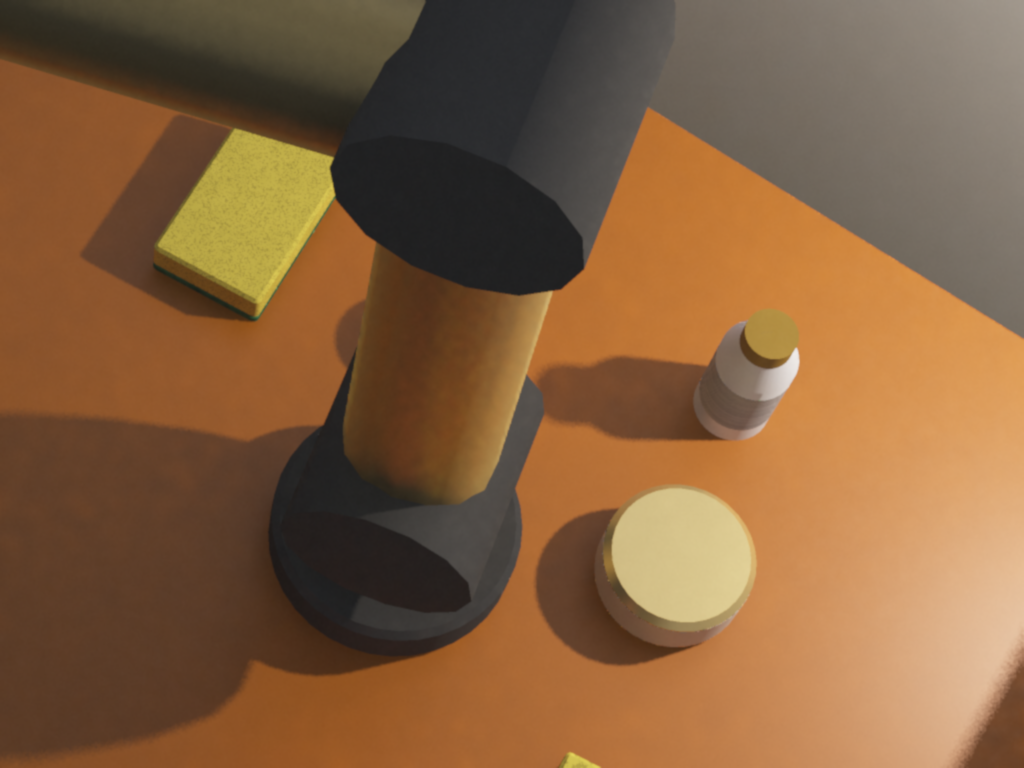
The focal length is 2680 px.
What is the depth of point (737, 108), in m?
1.968
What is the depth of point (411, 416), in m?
1.220
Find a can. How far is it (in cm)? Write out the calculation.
Pixel: (675, 565)
Edges: (638, 637), (712, 495)
Size in the image = √((712 - 638)² + (637 - 495)²) = 160 px
True size ≈ 8.8 cm
Distance from the camera = focal length · true size / size in the image = 2680 · 8.8 / 160 = 147.4 cm
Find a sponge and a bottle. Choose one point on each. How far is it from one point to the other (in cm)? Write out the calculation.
Sponge: pixel (246, 221), depth ≈ 150.2 cm
Bottle: pixel (748, 375), depth ≈ 145.6 cm
Gap across the image ≈ 29.0 cm
Depth gap = 150.2 - 145.6 = 4.6 cm
Distance = √(gap across the image² + depth gap²) = √(29.0² + 4.6²) = 29.4 cm
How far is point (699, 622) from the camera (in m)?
1.438
